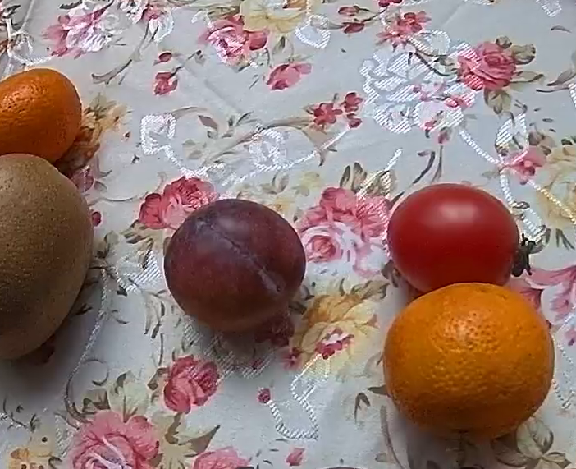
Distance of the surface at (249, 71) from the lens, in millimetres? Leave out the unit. 205
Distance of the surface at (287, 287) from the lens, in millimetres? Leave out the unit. 154
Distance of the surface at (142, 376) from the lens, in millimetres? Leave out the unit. 167
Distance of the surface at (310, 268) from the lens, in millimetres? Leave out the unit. 175
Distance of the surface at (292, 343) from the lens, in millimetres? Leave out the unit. 167
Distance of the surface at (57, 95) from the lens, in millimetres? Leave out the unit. 182
